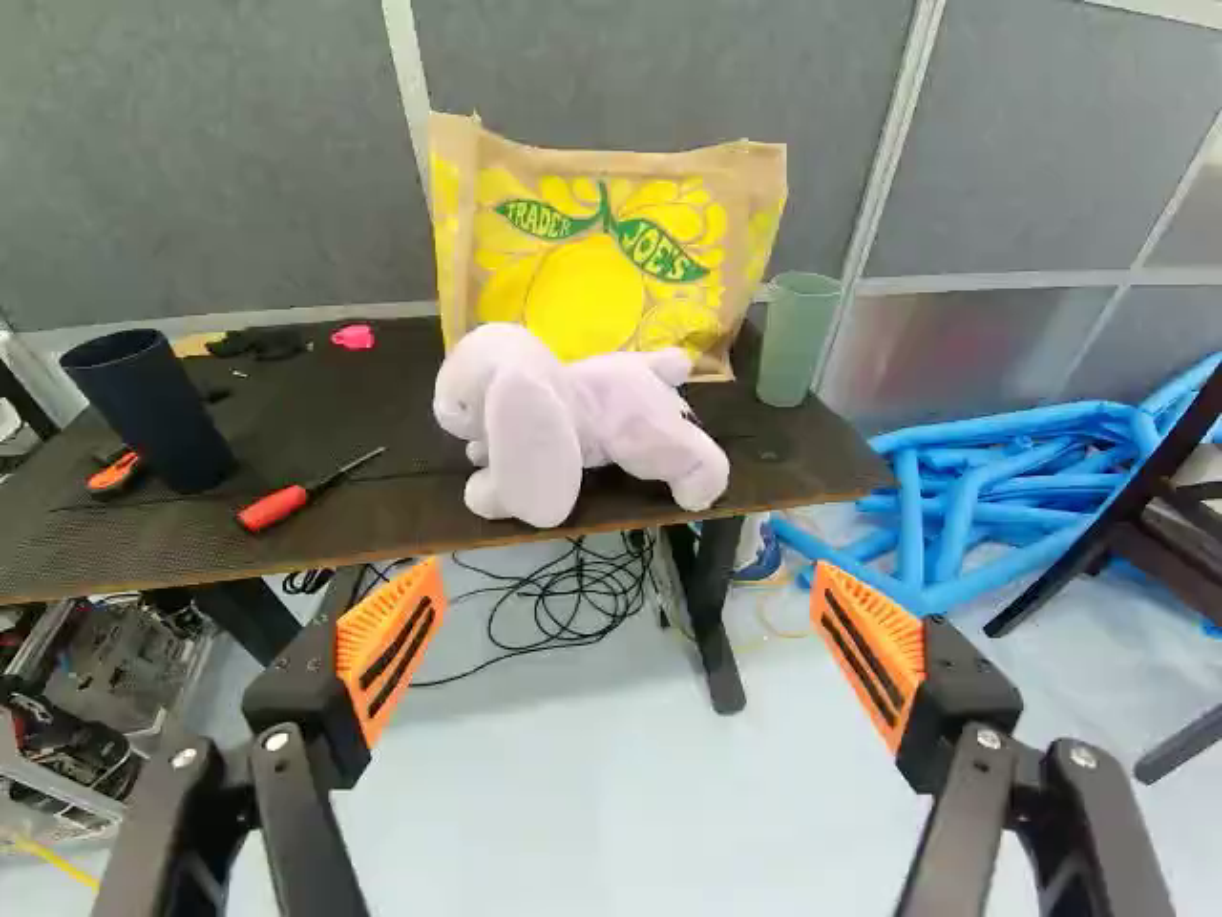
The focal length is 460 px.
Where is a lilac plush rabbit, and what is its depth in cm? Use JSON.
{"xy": [573, 430], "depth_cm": 43.4}
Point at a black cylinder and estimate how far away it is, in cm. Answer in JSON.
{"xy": [149, 407], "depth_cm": 45.8}
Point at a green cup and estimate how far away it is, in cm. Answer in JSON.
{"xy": [797, 337], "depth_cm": 60.0}
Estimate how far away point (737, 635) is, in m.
1.10
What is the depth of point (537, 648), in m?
1.07
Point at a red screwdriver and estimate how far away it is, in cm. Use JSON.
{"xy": [287, 503], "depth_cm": 49.6}
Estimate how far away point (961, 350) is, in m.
1.20
